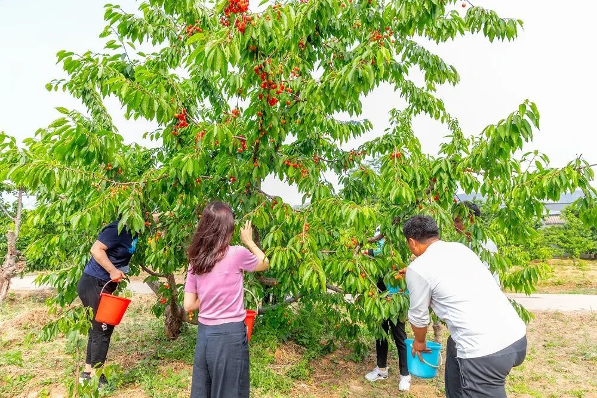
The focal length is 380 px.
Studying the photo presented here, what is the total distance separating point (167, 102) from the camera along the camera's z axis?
125 inches

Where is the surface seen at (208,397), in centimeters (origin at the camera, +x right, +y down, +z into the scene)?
(-52, 114, 218)

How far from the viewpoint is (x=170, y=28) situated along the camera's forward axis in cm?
426

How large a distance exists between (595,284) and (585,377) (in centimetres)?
956

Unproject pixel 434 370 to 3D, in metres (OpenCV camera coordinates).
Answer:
(0.95, 1.20, 2.63)

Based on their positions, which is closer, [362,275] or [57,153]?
[57,153]

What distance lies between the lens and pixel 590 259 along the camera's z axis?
55.3 ft

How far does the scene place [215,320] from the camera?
2133mm

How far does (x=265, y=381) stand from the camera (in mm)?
3707

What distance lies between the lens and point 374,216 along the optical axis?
2.64m

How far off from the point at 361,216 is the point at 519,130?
3.89 ft

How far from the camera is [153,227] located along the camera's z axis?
11.4 ft

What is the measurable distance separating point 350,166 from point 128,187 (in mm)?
2391

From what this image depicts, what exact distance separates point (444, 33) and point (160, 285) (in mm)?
3880

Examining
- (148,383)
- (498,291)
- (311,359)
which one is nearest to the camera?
(498,291)

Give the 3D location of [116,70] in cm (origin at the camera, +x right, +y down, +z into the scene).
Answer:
(-159, -112, 329)

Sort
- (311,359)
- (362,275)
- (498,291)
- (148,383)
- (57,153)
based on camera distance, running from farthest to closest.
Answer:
(311,359) > (148,383) > (362,275) > (57,153) > (498,291)

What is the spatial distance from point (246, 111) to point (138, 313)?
4.83 meters

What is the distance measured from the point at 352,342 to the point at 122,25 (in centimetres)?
443

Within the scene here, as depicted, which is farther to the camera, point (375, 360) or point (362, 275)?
point (375, 360)

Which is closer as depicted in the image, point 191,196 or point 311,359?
point 191,196

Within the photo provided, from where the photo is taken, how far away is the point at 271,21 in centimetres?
253

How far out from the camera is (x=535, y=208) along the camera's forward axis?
2842 millimetres
